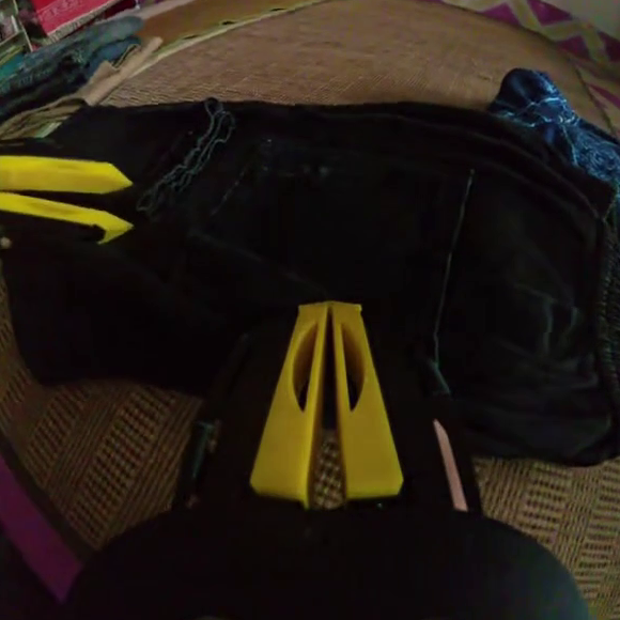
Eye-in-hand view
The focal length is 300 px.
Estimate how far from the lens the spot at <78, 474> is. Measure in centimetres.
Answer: 20.2 centimeters
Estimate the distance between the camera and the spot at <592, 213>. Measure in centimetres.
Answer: 19.9 centimeters
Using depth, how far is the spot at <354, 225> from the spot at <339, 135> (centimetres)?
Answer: 12.4 centimeters
